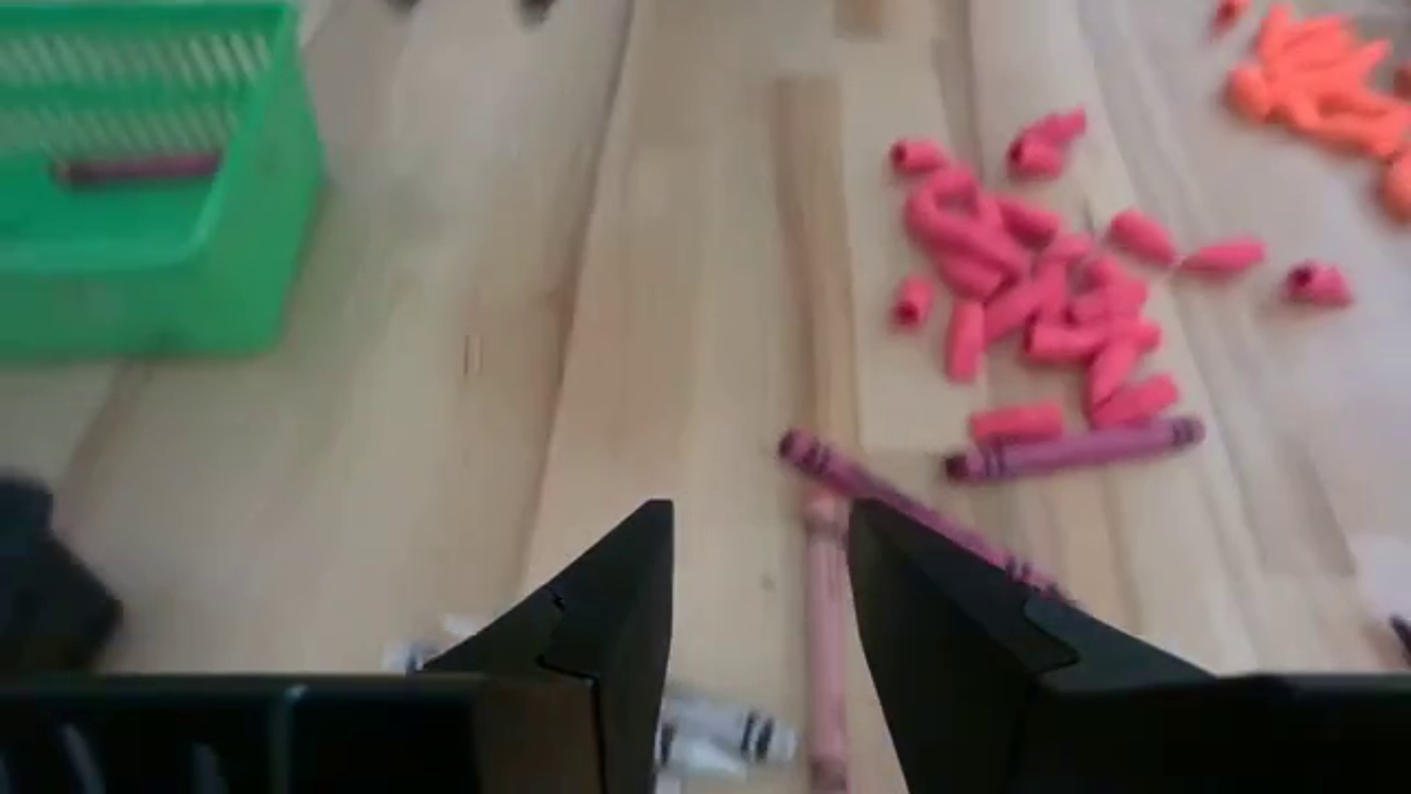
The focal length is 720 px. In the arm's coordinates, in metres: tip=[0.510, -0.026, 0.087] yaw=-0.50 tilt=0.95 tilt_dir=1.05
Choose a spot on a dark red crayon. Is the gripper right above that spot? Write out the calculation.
Dark red crayon: pixel (1002, 462)
Where the gripper would land: (737, 664)
Error right in the picture: about 0.077 m
Error up in the picture: about 0.055 m
Picture right, in the arm's axes = (cos(yaw), sin(yaw)) = (cos(-0.50), sin(-0.50)) = (0.878, -0.479)
Picture up, in the arm's axes = (-sin(yaw), cos(yaw)) = (0.479, 0.878)
Move = error right * picture right + error up * picture up = 0.077 * (0.878, -0.479) + 0.055 * (0.479, 0.878) = (0.094, 0.011) m
Target = tip + move = (0.510, -0.026) + (0.094, 0.011) = (0.604, -0.015) m
Length of the move = sqrt(0.094^2 + 0.011^2) = 0.095 m
Lined up (within 0.02 m)? 0.095 >= 0.02, so no
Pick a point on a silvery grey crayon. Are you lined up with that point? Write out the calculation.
Silvery grey crayon: pixel (737, 726)
Where the gripper would land: (737, 664)
Error right in the picture: about 0.000 m
Error up in the picture: about -0.016 m
Picture right, in the arm's axes = (cos(yaw), sin(yaw)) = (cos(-0.50), sin(-0.50)) = (0.878, -0.479)
Picture up, in the arm's axes = (-sin(yaw), cos(yaw)) = (0.479, 0.878)
Move = error right * picture right + error up * picture up = 0.000 * (0.878, -0.479) + (-0.016) * (0.479, 0.878) = (-0.008, -0.014) m
Target = tip + move = (0.510, -0.026) + (-0.008, -0.014) = (0.502, -0.040) m
Length of the move = sqrt((-0.008)^2 + (-0.014)^2) = 0.016 m
Lined up (within 0.02 m)? 0.016 < 0.02, so yes
